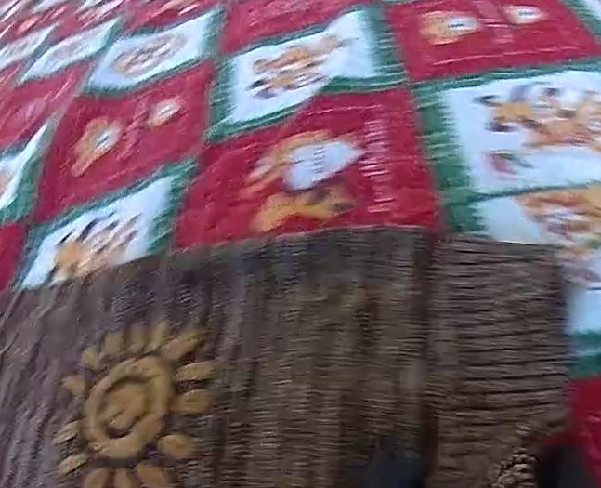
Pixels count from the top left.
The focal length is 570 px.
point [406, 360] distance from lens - 140 mm
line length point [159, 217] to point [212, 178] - 26 mm
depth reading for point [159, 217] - 222 mm
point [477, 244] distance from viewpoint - 162 mm
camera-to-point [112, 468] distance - 144 mm
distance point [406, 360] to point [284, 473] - 42 mm
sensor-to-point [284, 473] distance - 128 mm
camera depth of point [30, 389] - 176 mm
